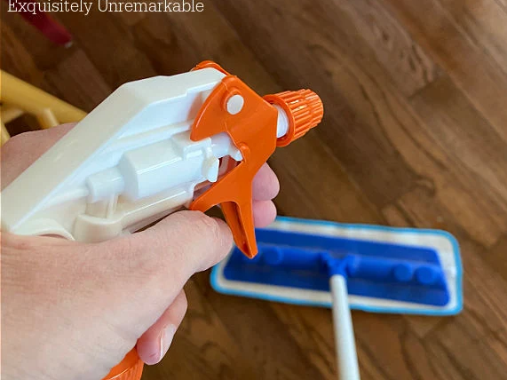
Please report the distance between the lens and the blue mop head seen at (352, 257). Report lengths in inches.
53.7 inches.
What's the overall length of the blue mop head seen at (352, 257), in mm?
430 millimeters.
